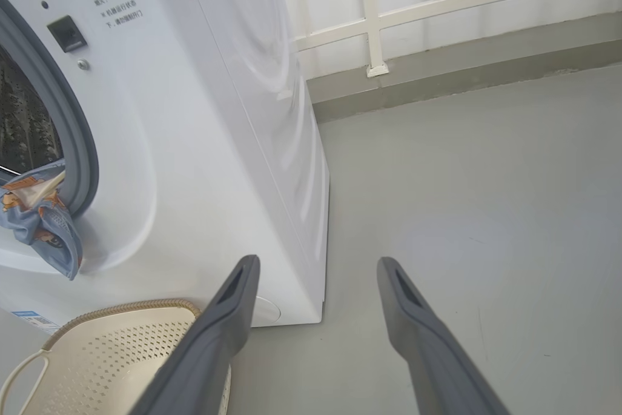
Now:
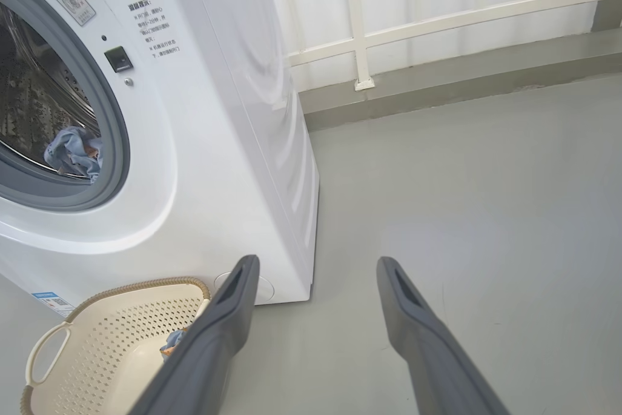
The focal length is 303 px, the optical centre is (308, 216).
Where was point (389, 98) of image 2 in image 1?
[404, 85]
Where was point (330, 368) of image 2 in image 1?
[348, 407]
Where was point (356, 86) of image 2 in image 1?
[368, 73]
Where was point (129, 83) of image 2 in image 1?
[84, 66]
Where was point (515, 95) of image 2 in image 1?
[545, 79]
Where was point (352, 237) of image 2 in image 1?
[368, 244]
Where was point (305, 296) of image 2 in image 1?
[316, 318]
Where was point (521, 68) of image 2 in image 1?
[553, 49]
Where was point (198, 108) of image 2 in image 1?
[175, 96]
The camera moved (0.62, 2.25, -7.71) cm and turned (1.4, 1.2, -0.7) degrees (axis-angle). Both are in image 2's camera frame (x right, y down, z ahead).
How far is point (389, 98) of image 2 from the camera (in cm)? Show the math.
Match in image 1: (404, 85)
Lens distortion: small
Corrected for the turn = (404, 85) rotated by (-1.4, -1.2, 0.7) degrees = (398, 96)
Disparity in x = 398 - 389 = 9 px, too small to triangulate
Depth: about 94.3 cm
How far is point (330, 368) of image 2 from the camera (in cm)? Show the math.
Match in image 1: (348, 407)
Lens distortion: small
Corrected for the turn = (348, 407) rotated by (-1.4, -1.2, 0.7) degrees = (340, 417)
Disparity in y = 417 - 368 = 49 px
Pixels from centre = 417 - 216 = 201 px
Depth = (focal length * move down - pixels from centre * move ahead) / disparity = (303 * 2.25 - 201 * (-7.71)) / 49 = (681.75 - (-1549.71)) / 49 = 2231.46 / 49 = 45.5 cm
